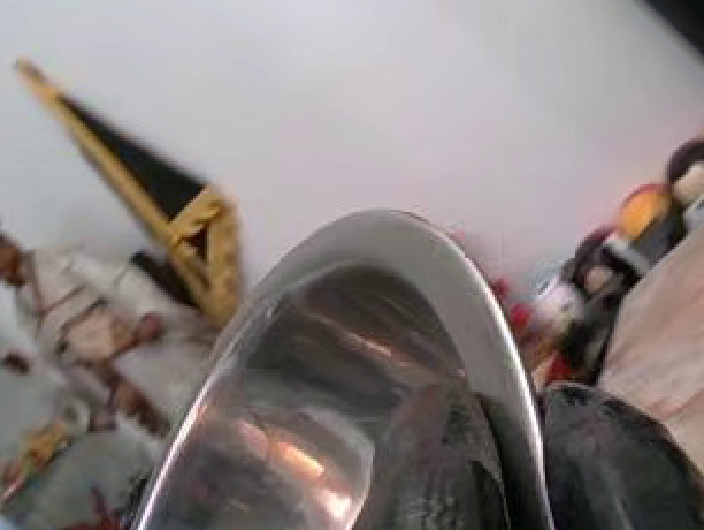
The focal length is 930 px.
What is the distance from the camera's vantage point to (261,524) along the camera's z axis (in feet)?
0.69

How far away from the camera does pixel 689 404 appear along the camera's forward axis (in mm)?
518

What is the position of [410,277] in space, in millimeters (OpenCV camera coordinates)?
(8, 2, 128)

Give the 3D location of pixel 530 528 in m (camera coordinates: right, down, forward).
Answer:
(0.016, 0.023, 0.079)

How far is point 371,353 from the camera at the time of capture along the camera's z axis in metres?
0.17

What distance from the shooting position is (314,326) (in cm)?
18.0

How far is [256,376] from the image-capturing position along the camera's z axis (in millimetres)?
203

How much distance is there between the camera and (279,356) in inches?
7.67

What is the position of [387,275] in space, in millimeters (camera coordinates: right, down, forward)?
(5, 2, 139)

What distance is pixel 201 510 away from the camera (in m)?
0.22

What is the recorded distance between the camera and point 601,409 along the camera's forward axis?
0.268 ft

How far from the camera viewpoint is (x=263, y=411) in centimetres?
20.6
